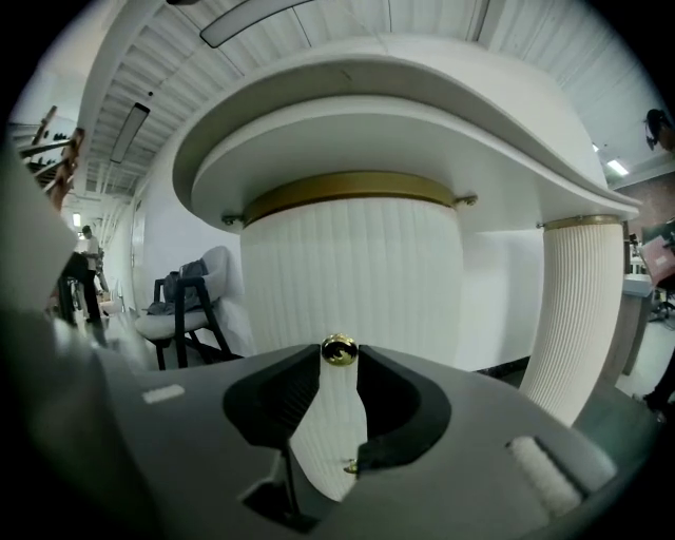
<question>Answer this for the image: pixel (483, 257) closer to the camera than the small gold drawer knob at (340, 349)?</question>
<answer>No</answer>
<question>I'd like the distance from the camera to pixel (213, 264). Give it in m. Digits only.</question>
<answer>0.752</answer>
<question>For the log: distance between pixel (483, 257) and the small gold drawer knob at (340, 349), in m? Digits only.</question>
<answer>0.722</answer>
<question>distance camera pixel (263, 131)
Give it in m. Digits only.</question>
<answer>0.068</answer>
<question>Work out how far pixel (270, 232) is from the camera's viewpoint. Give it in m. Digits only.</question>
<answer>0.118</answer>
